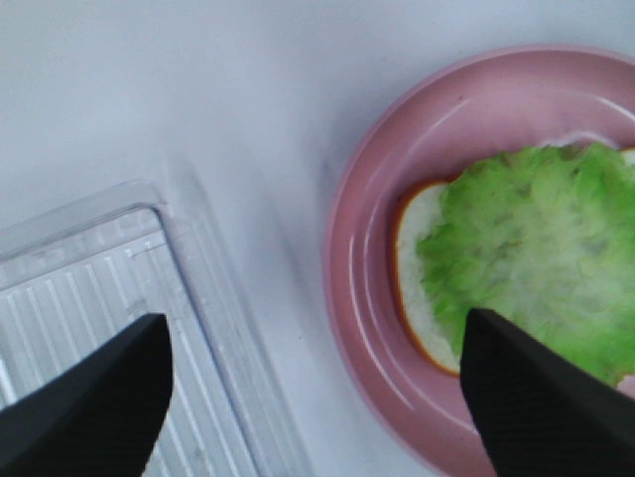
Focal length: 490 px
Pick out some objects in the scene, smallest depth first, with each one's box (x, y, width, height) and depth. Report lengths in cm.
1. green lettuce leaf: [417, 143, 218, 243]; 22.0 cm
2. bread slice: [393, 148, 242, 226]; 22.8 cm
3. pink plate: [324, 46, 311, 431]; 24.4 cm
4. clear plastic tray: [0, 174, 312, 303]; 25.2 cm

